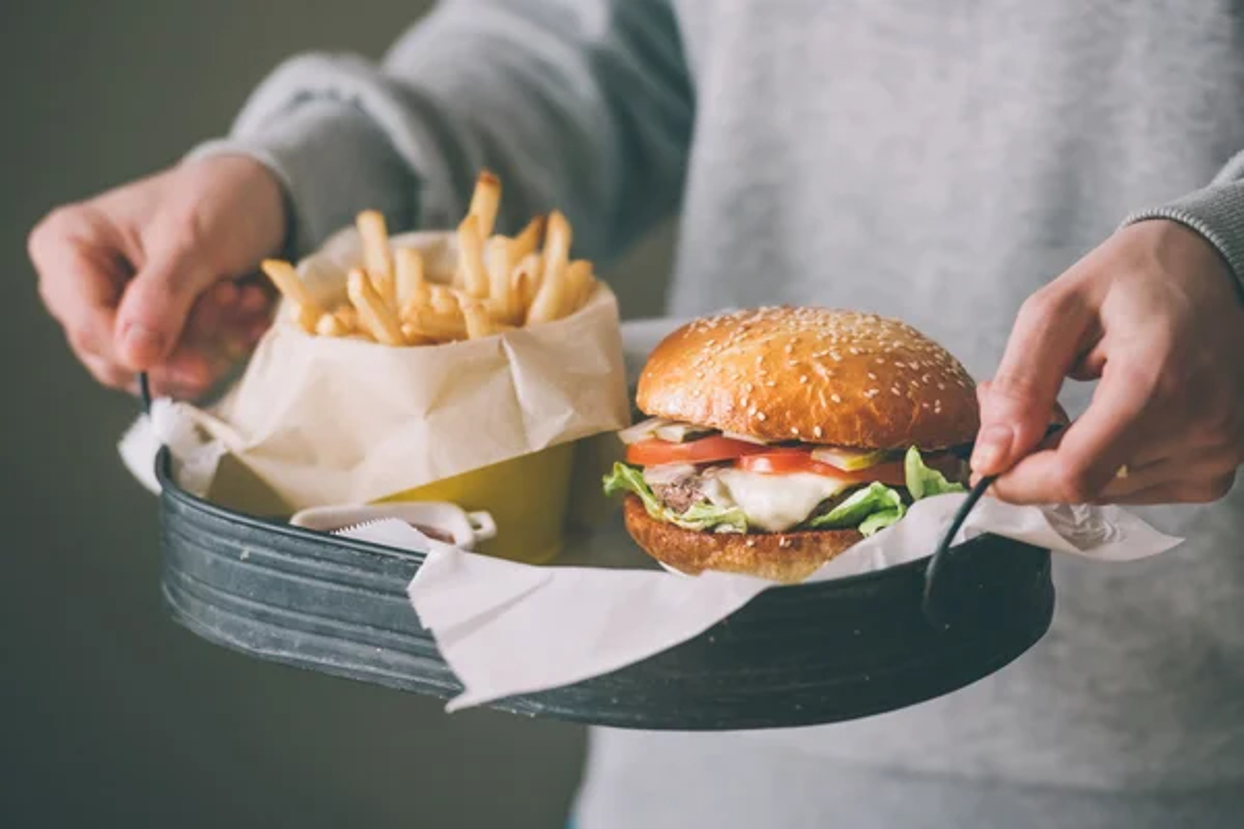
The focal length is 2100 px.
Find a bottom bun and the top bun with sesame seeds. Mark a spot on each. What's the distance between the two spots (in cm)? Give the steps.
Bottom bun: at (737, 548), depth ~ 67.7 cm
Top bun with sesame seeds: at (811, 382), depth ~ 68.3 cm
Gap in the image plane ~ 5.9 cm
Depth gap = 68.3 - 67.7 = 0.6 cm
Distance = sqrt(gap in the image plane**2 + depth gap**2) = sqrt(5.9**2 + 0.6**2) = 5.9 cm
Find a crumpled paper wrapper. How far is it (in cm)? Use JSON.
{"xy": [637, 593], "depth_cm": 58.0}
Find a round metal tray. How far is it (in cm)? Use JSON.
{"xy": [649, 695], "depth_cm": 58.4}
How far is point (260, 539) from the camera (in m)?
0.624
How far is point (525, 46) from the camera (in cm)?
94.8
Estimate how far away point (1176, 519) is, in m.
0.790
